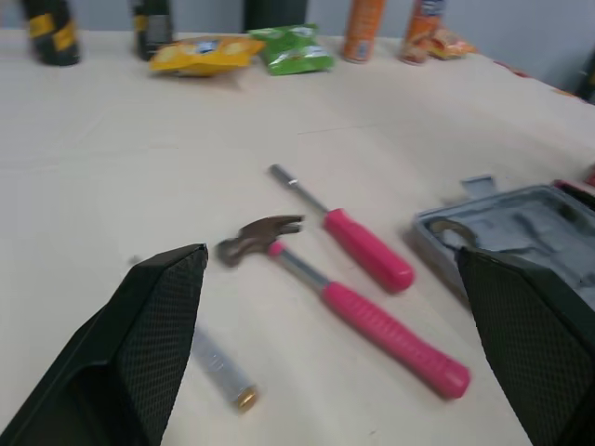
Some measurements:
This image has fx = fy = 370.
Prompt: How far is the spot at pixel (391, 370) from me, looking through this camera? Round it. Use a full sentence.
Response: The camera's distance to the spot at pixel (391, 370) comes out to 22 cm.

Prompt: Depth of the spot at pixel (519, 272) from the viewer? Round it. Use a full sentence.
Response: Seen from the camera, the spot at pixel (519, 272) lies at a depth of 8 cm.

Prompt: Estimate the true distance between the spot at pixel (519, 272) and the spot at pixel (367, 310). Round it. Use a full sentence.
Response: The direct distance between the spot at pixel (519, 272) and the spot at pixel (367, 310) works out to 16 cm.

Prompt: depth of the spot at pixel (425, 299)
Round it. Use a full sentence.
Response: The camera's distance to the spot at pixel (425, 299) comes out to 26 cm.

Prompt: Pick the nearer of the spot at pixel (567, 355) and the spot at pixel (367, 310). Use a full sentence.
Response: Between the spot at pixel (367, 310) and the spot at pixel (567, 355), the nearer to the camera turns out to be the spot at pixel (567, 355).

